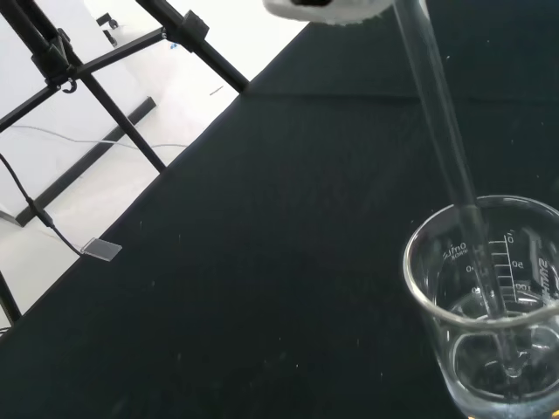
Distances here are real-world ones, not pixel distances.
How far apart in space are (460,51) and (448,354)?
355 millimetres

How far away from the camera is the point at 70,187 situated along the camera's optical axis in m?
2.220

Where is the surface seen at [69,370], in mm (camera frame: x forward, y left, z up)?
(399, 157, -119)

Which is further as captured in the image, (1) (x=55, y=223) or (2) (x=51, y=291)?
(1) (x=55, y=223)

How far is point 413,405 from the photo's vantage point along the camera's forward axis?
0.284 meters

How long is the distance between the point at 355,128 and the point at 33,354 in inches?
12.93

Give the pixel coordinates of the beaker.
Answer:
(488,305)

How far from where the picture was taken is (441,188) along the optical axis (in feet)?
1.279

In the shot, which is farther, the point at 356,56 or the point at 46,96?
the point at 46,96

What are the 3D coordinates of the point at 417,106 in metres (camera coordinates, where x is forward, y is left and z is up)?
(0.472, -0.119, 0.091)

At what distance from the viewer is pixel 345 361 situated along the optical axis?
0.317 meters

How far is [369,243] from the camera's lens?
1.238 ft

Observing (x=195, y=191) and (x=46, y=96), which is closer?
(x=195, y=191)

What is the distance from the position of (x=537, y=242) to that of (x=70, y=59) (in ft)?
2.366

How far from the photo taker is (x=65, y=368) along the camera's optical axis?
0.401 metres

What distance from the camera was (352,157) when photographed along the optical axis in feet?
1.494

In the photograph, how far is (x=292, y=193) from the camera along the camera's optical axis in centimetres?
45.1

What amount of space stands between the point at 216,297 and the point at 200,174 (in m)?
0.167
